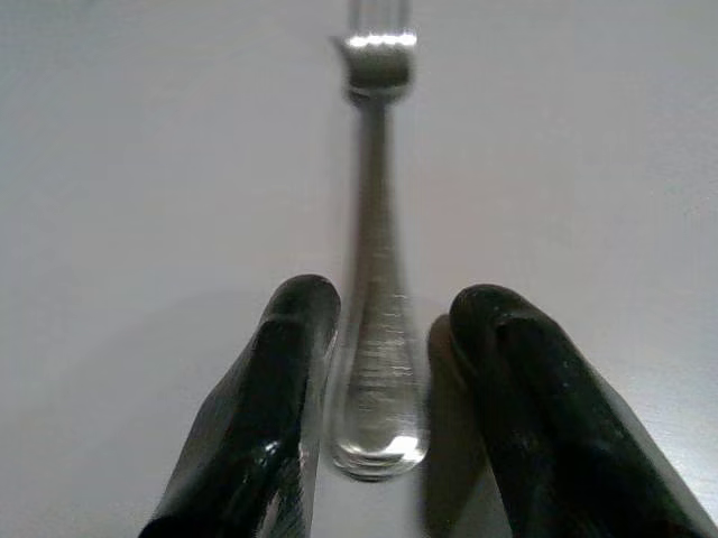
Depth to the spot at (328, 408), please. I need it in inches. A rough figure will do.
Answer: That's 4in.
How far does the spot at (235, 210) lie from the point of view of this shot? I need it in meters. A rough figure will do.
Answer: Looks like 0.12m.
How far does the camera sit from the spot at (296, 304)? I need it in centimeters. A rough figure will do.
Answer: Roughly 9cm.
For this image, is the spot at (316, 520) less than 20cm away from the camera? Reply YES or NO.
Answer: YES
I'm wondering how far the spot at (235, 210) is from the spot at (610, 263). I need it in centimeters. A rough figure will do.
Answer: Straight line: 10cm.
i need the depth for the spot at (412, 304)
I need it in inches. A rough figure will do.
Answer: About 4in.
